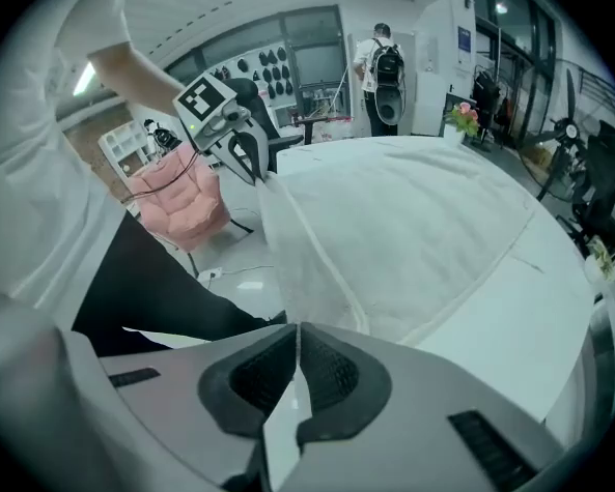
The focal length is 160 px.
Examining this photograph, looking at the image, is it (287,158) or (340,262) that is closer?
(340,262)

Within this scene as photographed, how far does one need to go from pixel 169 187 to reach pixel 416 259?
1635 mm

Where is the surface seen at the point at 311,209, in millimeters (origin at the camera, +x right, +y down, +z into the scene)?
(6, -53, 227)

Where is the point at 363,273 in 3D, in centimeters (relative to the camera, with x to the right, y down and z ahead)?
(5.6, 2.8, 15.3)

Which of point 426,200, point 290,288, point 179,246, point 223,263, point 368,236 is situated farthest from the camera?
point 223,263

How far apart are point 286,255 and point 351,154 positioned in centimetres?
32.6

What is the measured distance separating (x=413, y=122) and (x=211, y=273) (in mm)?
3316

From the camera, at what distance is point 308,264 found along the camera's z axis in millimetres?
164

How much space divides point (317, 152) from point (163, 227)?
1127mm

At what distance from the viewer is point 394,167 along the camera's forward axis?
291 mm

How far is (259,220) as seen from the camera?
1.445m

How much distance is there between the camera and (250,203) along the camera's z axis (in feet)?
5.481

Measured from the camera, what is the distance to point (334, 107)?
2.242 metres

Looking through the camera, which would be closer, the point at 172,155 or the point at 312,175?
the point at 312,175

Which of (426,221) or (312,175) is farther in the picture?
(312,175)

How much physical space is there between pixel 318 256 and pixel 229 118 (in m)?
0.250

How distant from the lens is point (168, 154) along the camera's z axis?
38.47 inches

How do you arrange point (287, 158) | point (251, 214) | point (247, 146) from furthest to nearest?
point (251, 214)
point (287, 158)
point (247, 146)

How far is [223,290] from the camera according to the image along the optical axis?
100.0cm

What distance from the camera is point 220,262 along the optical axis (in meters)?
1.169

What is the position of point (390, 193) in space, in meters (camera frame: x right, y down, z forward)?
(0.134, -0.085, 0.232)

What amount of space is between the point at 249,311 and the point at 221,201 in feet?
2.571

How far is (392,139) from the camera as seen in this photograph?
0.418 metres
